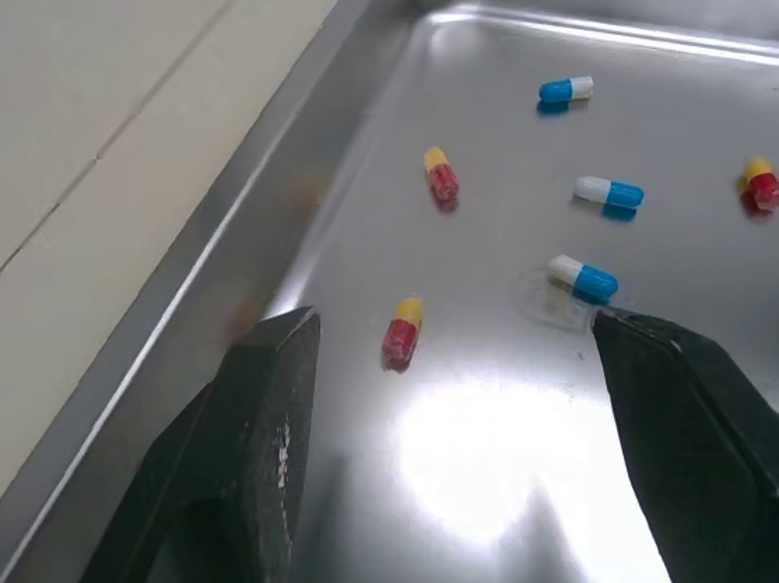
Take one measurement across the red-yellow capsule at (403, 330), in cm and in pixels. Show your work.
Actual size ≈ 2.1 cm
Edges: (391, 368), (414, 298)
Size in the image = sqrt((414 - 391)^2 + (368 - 298)^2) = 74 px
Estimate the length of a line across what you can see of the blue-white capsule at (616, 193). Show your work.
Actual size ≈ 2.1 cm
Edges: (575, 185), (642, 199)
Size in the image = sqrt((642 - 575)^2 + (199 - 185)^2) = 68 px
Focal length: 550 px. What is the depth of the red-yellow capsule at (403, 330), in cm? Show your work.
Distance from the camera = focal length * actual size / size in the image = 550 * 2.1 / 74 = 15.6 cm
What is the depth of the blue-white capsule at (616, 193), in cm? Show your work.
Distance from the camera = focal length * actual size / size in the image = 550 * 2.1 / 68 = 17.0 cm
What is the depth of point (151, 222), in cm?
19.3
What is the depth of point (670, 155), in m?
0.192
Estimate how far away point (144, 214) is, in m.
0.195
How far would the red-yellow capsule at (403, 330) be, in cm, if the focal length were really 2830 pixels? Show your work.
Distance from the camera = focal length * actual size / size in the image = 2830 * 2.1 / 74 = 80.3 cm
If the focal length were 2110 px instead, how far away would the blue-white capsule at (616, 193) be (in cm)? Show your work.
Distance from the camera = focal length * actual size / size in the image = 2110 * 2.1 / 68 = 65.2 cm
